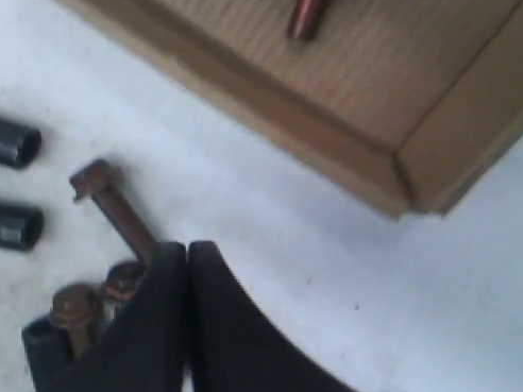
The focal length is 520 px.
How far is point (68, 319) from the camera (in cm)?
20.2
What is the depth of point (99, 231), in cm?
20.9
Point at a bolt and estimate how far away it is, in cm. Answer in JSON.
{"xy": [93, 183], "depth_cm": 18.9}
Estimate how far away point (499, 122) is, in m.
0.141
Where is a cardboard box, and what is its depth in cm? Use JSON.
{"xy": [404, 101], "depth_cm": 17.6}
